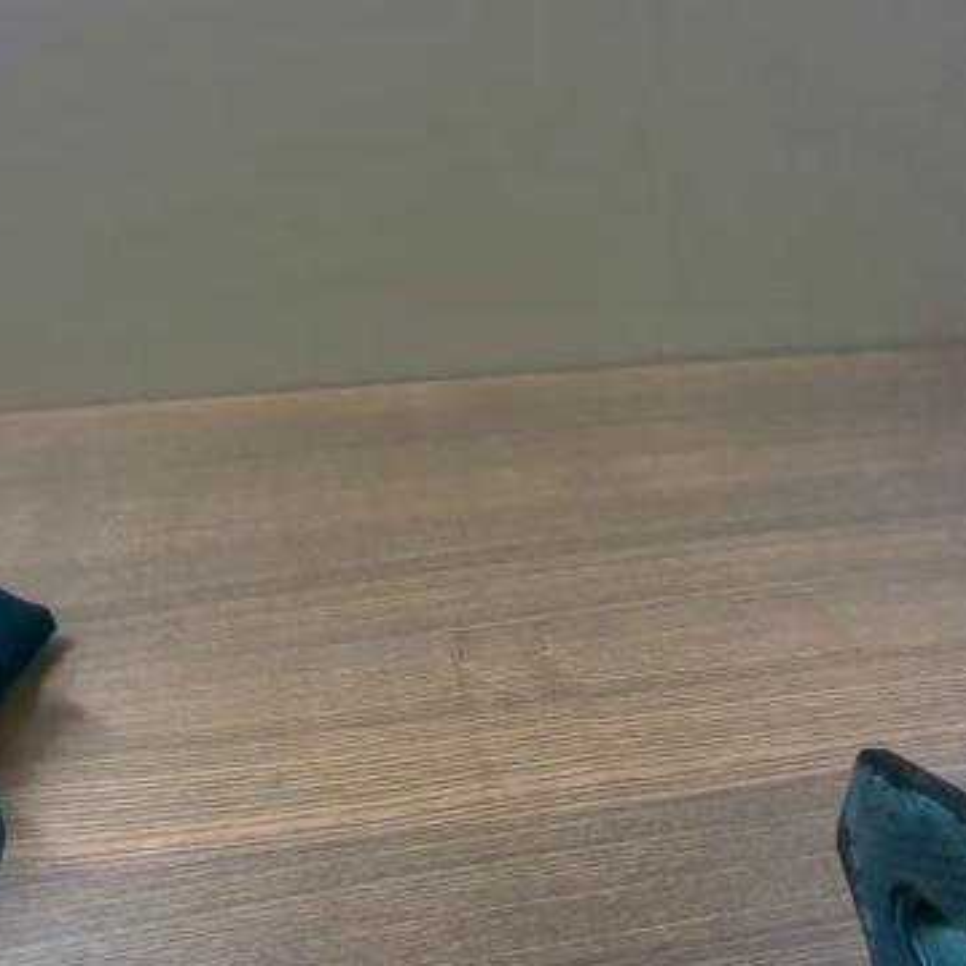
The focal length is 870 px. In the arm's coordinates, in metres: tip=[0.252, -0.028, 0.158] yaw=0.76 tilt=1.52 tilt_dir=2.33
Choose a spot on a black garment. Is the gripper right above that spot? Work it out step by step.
Black garment: pixel (25, 626)
Spot straight below the gripper: below the picture
Error right in the picture ≈ -0.165 m
Error up in the picture ≈ 0.212 m
Picture right, in the arm's axes = (cos(yaw), sin(yaw)) = (cos(0.76), sin(0.76)) = (0.725, 0.689)
Picture up, in the arm's axes = (-sin(yaw), cos(yaw)) = (-0.689, 0.725)
Move = error right · picture right + error up · picture up = -0.165 · (0.725, 0.689) + 0.212 · (-0.689, 0.725) = (-0.266, 0.040) m
Target = tip + move = (0.252, -0.028) + (-0.266, 0.040) = (-0.014, 0.012) m
Length of the move = √((-0.266)² + 0.040²) = 0.269 m
Lined up (within 0.02 m)? 0.269 ≥ 0.02, so no
